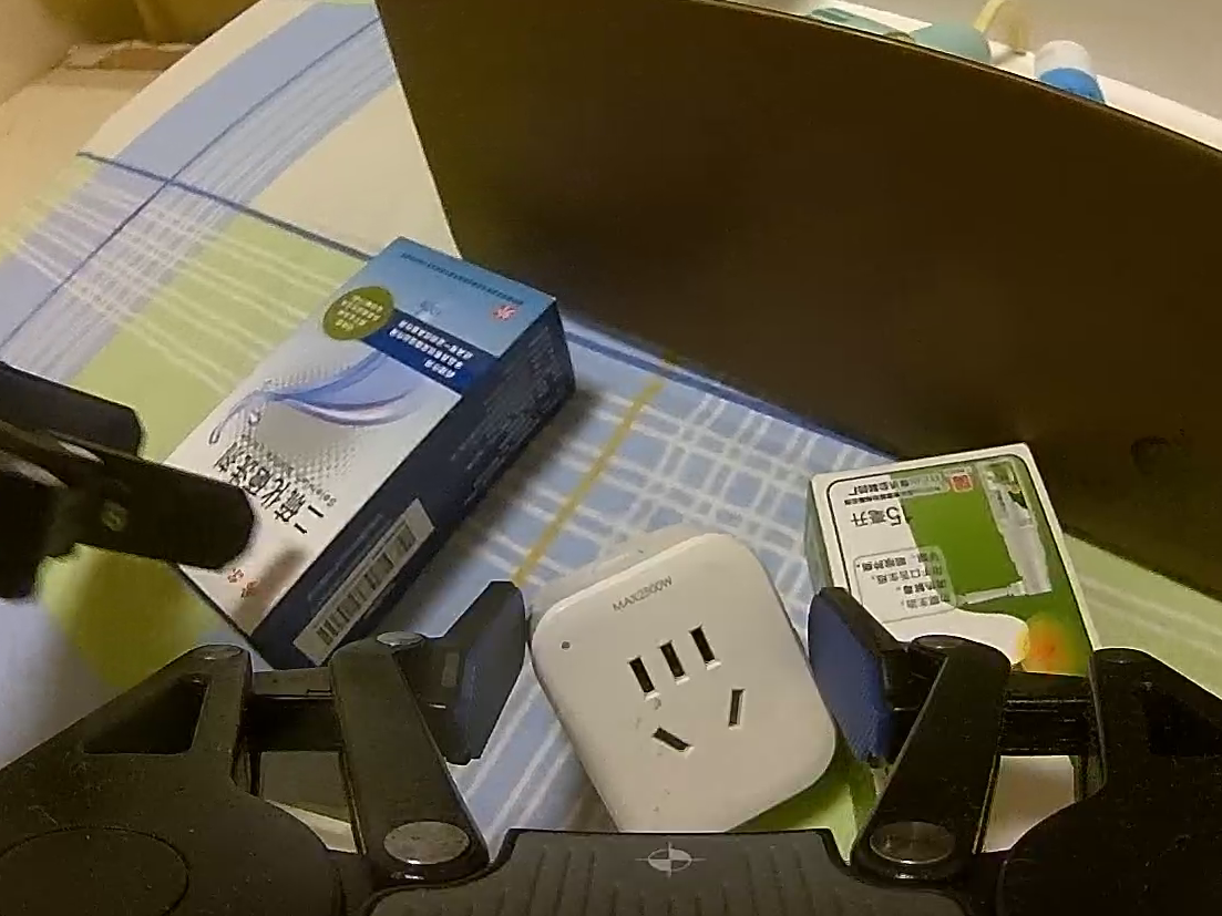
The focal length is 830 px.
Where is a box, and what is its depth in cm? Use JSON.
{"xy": [371, 431], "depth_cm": 19.3}
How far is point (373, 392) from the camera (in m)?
0.200
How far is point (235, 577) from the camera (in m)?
0.169
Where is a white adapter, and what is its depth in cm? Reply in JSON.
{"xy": [673, 671], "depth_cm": 12.3}
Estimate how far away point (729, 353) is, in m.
0.229
